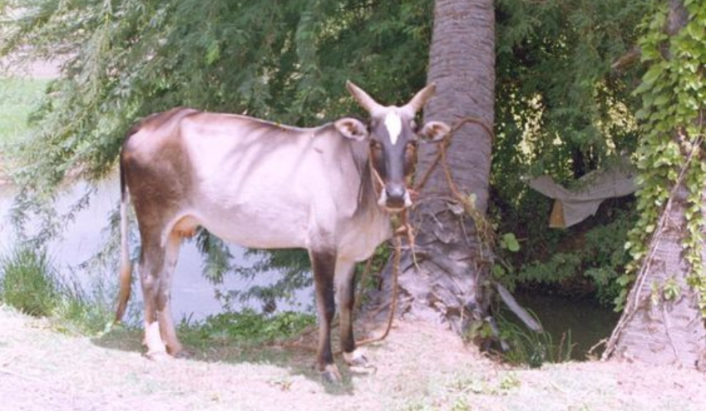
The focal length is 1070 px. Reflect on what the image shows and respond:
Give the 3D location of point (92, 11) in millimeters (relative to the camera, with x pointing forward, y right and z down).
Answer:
(9438, -2311, -1722)

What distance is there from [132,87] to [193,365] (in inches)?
150

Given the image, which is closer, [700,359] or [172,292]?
[700,359]

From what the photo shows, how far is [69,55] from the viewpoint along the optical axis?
1009cm

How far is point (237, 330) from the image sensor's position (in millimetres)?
7797

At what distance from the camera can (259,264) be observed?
10.3 metres

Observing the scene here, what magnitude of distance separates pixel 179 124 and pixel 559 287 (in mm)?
6379

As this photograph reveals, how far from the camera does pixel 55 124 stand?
9727mm

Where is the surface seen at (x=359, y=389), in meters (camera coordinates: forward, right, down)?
(5.90, 0.04, 1.02)

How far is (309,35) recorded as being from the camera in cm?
816

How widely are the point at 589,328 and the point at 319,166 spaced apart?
5868 mm

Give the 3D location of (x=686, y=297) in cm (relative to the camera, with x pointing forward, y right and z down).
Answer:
(617, 193, 53)

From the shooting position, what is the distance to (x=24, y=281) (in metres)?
8.62

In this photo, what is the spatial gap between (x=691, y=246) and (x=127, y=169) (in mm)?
3342

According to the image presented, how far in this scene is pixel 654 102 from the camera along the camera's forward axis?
618 cm

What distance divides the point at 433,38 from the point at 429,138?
6.36 ft

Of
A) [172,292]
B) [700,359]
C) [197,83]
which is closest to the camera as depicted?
[700,359]

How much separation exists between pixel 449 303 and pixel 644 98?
6.14 ft

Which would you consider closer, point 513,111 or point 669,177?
point 669,177

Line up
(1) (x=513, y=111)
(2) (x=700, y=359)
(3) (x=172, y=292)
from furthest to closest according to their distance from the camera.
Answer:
(3) (x=172, y=292)
(1) (x=513, y=111)
(2) (x=700, y=359)

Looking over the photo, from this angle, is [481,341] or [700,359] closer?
[700,359]

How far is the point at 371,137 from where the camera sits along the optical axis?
568cm

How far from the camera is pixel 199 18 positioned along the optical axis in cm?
848
